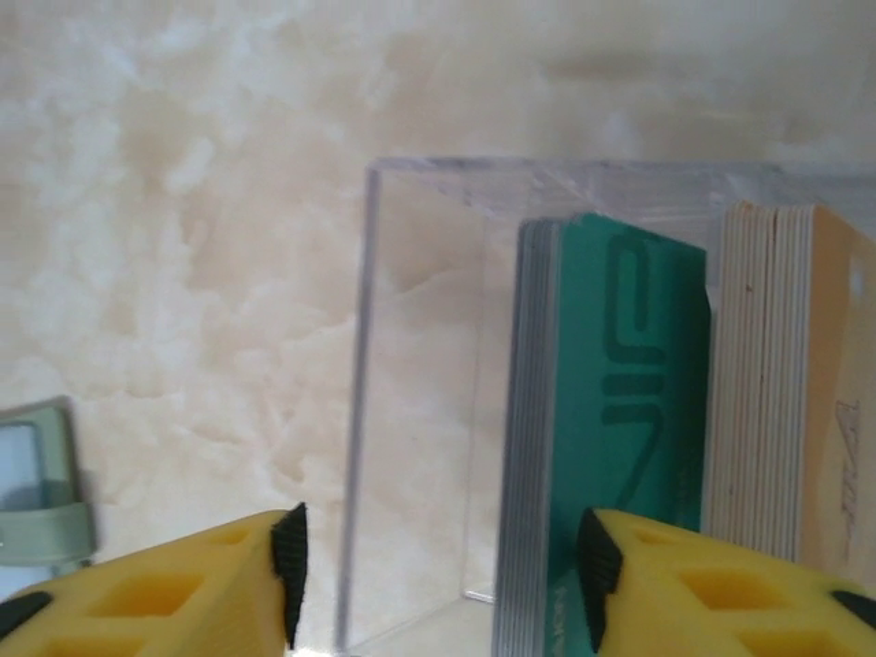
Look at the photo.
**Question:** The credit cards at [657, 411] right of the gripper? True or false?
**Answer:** True.

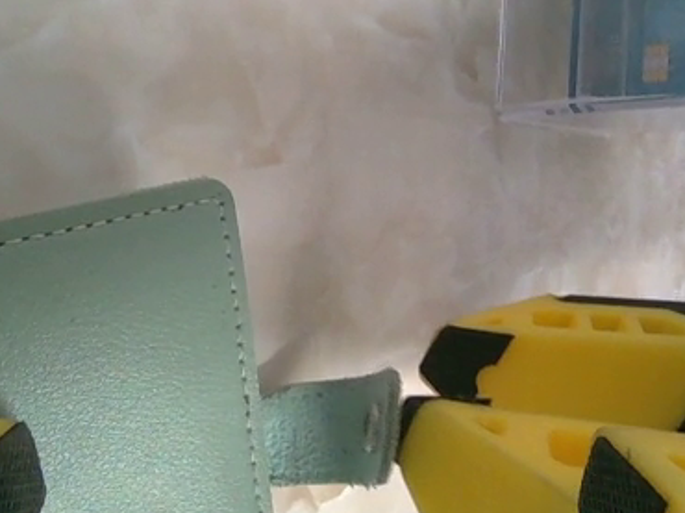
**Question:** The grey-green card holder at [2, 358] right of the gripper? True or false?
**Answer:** False.

